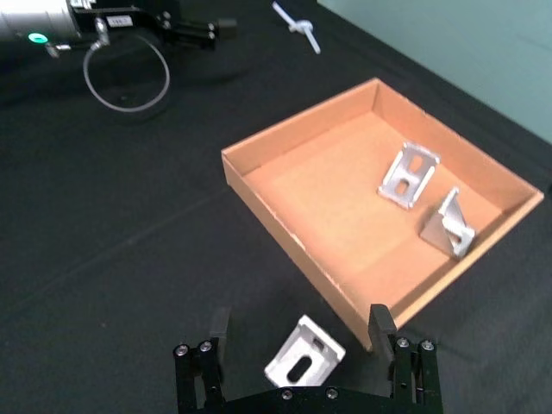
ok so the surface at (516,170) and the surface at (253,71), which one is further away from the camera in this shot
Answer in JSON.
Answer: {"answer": "surface at (253,71)"}
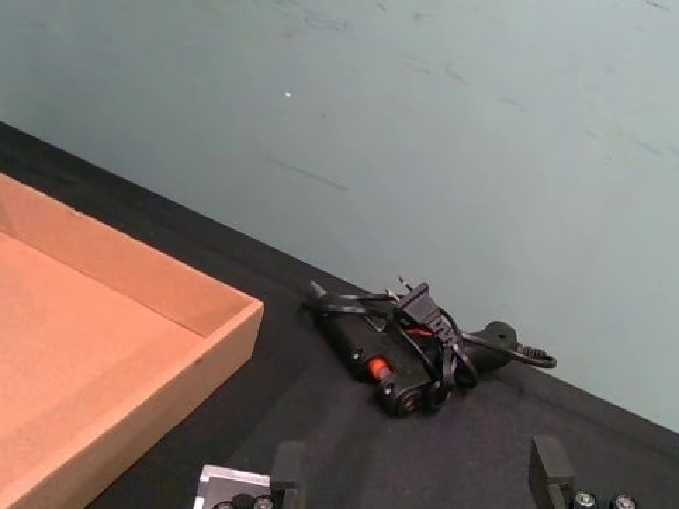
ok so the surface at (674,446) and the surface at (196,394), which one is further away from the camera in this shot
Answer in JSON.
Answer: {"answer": "surface at (674,446)"}
